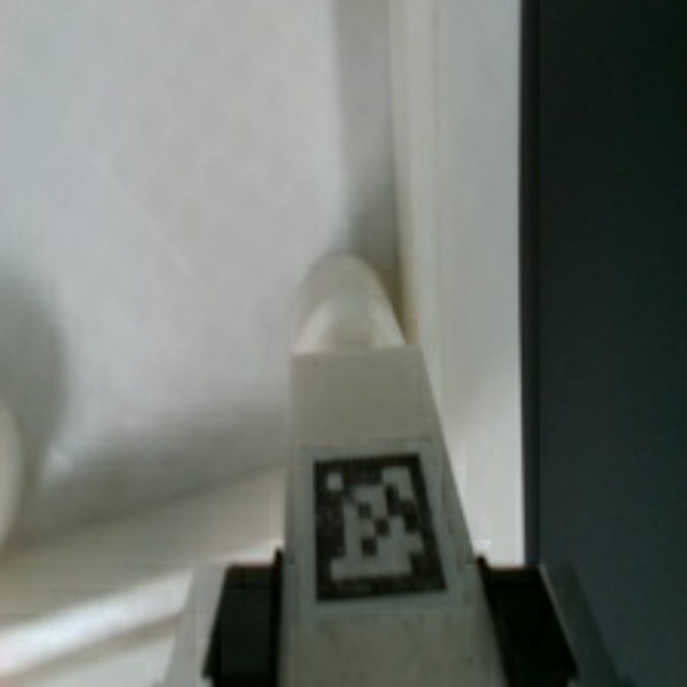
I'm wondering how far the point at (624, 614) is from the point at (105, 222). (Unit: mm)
193 mm
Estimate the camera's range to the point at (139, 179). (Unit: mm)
135 mm
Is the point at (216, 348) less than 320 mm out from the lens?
Yes
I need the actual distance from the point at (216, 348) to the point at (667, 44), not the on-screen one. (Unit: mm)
146 mm
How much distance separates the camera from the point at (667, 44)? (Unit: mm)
147 mm
